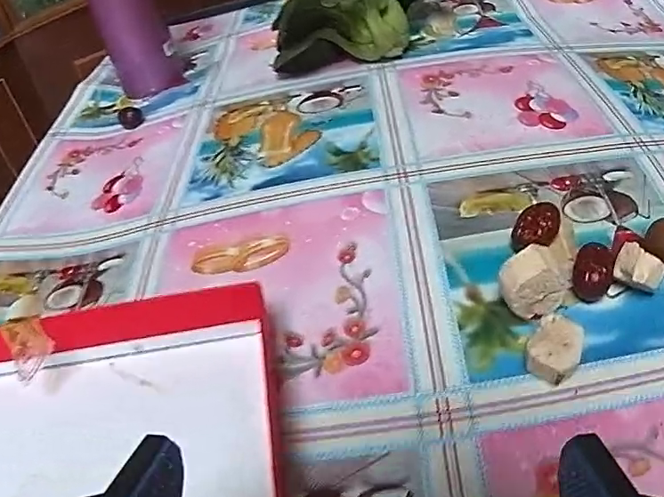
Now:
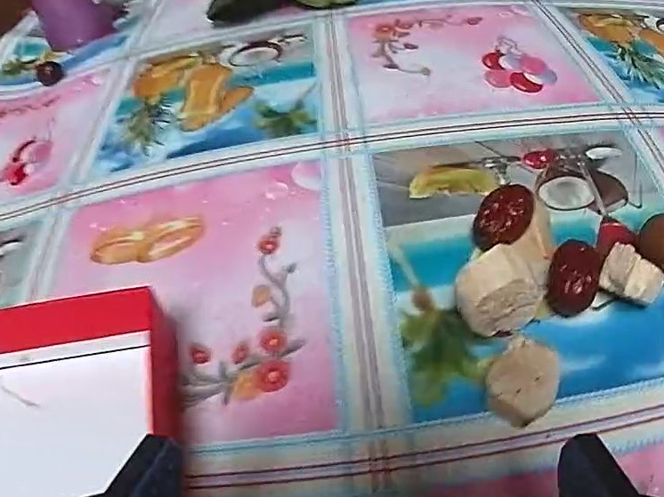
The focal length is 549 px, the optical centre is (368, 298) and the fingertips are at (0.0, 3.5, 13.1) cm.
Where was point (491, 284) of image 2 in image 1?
[527, 274]
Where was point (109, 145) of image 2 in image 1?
[197, 179]
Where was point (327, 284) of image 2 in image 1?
[396, 283]
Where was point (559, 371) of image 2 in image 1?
[583, 341]
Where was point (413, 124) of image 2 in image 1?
[459, 158]
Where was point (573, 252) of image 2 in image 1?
[591, 251]
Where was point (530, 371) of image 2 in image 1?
[559, 339]
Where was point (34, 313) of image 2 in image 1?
[156, 306]
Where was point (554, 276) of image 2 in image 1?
[577, 271]
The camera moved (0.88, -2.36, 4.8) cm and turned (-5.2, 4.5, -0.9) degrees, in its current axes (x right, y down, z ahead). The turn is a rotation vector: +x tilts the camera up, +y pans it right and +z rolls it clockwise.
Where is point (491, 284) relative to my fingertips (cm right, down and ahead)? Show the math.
In image 1: (527, 274)
Lens distortion: small
Corrected for the turn = (527, 274) rotated by (5.2, -4.5, 0.9) degrees = (483, 227)
Shift in y = 227 - 284 = -57 px
Pixels from centre = 227 - 298 = -71 px
Depth = (focal length * move down - pixels from centre * move ahead) / shift = (549 * (-2.36) - (-71) * 4.8) / (-57) = (-1295.64 - (-340.8)) / (-57) = -954.84 / (-57) = 16.8 cm
Right of the camera = (x - centre x) * depth / focal length = (491 - 368) * 16.8 / 549 = 3.8 cm
Down from the camera = (y - centre y) * depth / focal length = (284 - 298) * 16.8 / 549 = -0.4 cm
Offset = (right, down, depth) - fingertips = (3.8, -0.4, 16.8) - (0.0, 3.5, 13.1) = (3.8, -3.9, 3.7) cm
If I closed now, would that point be between the fingertips? no
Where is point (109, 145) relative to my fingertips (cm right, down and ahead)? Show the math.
In image 1: (197, 179)
Lens distortion: too large to triangulate
Depth: about 27.3 cm
Right of the camera: about -14.4 cm
Down from the camera: about -8.5 cm
Offset = (right, down, depth) - fingertips = (-14.4, -8.5, 27.3) - (0.0, 3.5, 13.1) = (-14.4, -12.0, 14.2) cm
If I closed now, would that point be between the fingertips? no
